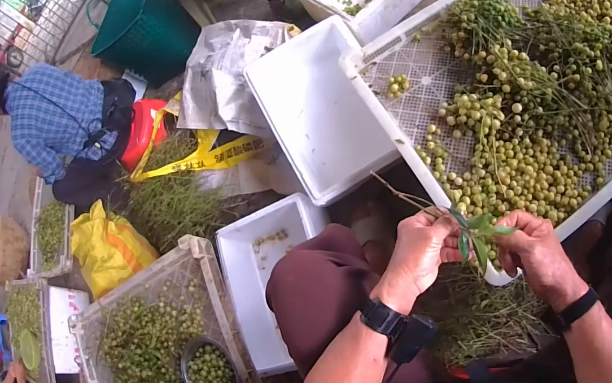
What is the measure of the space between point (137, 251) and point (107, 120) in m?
0.482

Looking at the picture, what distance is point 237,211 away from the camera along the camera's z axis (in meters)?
1.207

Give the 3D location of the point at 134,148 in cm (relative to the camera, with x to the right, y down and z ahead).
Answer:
(-68.4, -15.5, 124.6)

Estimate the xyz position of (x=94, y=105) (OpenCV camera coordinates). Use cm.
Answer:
(-80.7, -29.6, 109.1)

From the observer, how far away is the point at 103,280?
101.8cm

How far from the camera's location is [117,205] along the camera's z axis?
4.323 ft

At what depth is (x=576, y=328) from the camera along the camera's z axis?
311 mm

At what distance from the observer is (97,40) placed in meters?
1.331

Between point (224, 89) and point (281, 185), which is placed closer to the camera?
point (224, 89)

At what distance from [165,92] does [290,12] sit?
0.786 metres

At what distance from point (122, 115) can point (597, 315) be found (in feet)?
4.801

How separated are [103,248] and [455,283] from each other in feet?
3.639

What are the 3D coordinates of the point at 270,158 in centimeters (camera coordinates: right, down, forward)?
(-12.6, -11.5, 120.2)

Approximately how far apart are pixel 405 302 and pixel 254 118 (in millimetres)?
839

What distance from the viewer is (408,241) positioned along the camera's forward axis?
1.398ft

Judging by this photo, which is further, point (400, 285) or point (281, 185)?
point (281, 185)

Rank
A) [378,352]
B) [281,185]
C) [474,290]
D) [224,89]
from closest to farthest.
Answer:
[378,352]
[474,290]
[224,89]
[281,185]

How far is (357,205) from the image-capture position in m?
1.013

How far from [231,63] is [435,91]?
63.8 centimetres

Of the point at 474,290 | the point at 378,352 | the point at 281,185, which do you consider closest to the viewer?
the point at 378,352

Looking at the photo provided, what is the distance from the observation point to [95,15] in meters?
2.846

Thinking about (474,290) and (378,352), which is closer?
(378,352)

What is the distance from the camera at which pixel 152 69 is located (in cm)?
155.5
